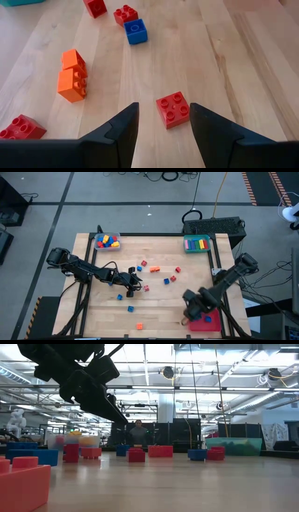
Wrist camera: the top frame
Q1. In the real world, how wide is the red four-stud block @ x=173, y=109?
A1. 0.032 m

